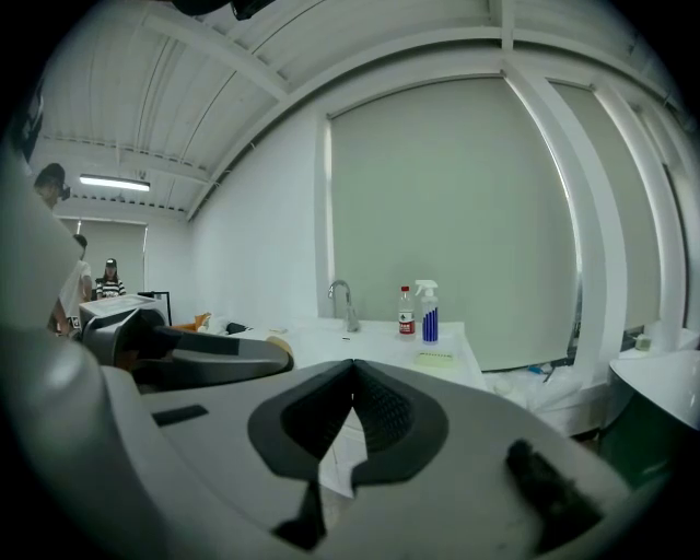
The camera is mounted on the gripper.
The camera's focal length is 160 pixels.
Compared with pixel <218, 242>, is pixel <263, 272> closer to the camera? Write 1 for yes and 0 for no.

1

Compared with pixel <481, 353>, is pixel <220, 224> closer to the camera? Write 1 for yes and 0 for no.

0

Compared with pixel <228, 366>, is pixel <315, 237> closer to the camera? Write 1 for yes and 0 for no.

0

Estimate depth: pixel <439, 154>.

843 mm

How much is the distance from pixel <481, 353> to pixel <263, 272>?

1611 mm

